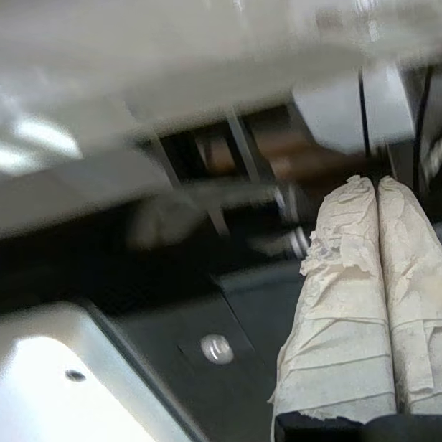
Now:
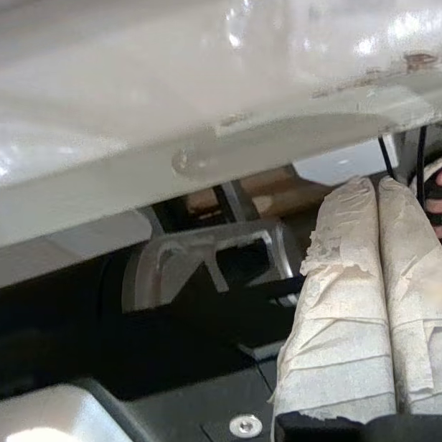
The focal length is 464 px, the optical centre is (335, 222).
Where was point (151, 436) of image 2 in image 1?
[135, 352]
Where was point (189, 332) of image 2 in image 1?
[170, 262]
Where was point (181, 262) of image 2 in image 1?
[189, 215]
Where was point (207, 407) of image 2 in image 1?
[182, 326]
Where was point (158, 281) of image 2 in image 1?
[160, 225]
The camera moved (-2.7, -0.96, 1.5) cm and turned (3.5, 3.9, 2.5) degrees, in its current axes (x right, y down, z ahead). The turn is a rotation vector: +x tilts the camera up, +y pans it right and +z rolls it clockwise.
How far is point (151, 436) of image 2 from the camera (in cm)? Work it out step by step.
Same point in image 1: (135, 352)
Lens distortion: small
With the camera's turn undone = (135, 352) rotated by (-3.5, -3.9, -2.5) degrees = (99, 398)
Disparity in x = 99 - 151 = -52 px
Pixels from centre = 99 - 335 = -236 px
Depth = (focal length · move right - pixels from centre · move ahead) / disparity = (464 · (-2.7) - (-236) · 1.5) / (-52) = (-1252.8 - (-354)) / (-52) = -898.8 / (-52) = 17.3 cm
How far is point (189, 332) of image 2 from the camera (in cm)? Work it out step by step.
Same point in image 1: (170, 262)
Lens distortion: small
With the camera's turn undone = (170, 262) rotated by (-3.5, -3.9, -2.5) degrees = (135, 300)
Disparity in x = 135 - 189 = -54 px
Pixels from centre = 135 - 335 = -200 px
Depth = (focal length · move right - pixels from centre · move ahead) / disparity = (464 · (-2.7) - (-200) · 1.5) / (-54) = (-1252.8 - (-300)) / (-54) = -952.8 / (-54) = 17.6 cm
